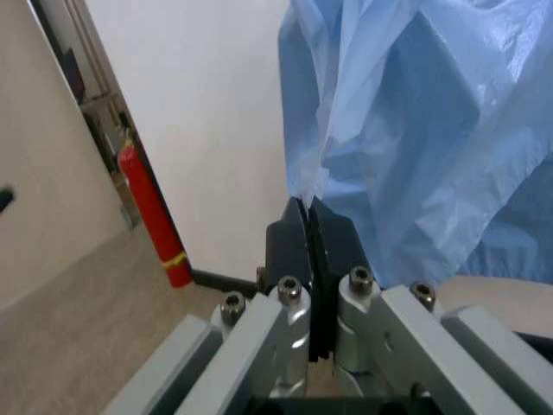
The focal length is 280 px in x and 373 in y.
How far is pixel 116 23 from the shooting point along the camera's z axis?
0.724m

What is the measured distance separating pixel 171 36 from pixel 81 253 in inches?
58.26

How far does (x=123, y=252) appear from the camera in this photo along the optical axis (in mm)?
1538

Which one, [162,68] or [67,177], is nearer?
[162,68]

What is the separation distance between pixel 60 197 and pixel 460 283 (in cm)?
185.4

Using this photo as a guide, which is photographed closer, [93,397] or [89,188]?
[93,397]

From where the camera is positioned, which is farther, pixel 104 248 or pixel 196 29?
pixel 104 248

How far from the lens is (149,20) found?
0.649 m

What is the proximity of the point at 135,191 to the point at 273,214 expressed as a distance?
56.0 cm

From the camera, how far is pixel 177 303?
99.6cm

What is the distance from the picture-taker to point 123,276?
4.311 ft

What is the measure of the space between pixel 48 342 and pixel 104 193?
816 mm

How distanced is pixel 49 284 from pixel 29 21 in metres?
1.022

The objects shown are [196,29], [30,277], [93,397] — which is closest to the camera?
[196,29]

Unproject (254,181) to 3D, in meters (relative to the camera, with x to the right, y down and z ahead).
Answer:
(-0.049, -0.052, 0.665)

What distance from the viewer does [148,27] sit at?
26.04 inches

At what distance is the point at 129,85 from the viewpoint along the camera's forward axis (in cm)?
79.8

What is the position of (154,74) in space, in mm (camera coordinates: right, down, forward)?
(-313, -263, 720)

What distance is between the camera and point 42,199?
148.5cm

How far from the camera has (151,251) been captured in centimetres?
142.7

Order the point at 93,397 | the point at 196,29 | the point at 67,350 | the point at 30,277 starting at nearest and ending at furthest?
the point at 196,29 → the point at 93,397 → the point at 67,350 → the point at 30,277

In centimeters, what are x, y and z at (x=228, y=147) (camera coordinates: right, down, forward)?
(-11.1, -11.3, 67.1)

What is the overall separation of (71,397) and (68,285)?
0.810 metres
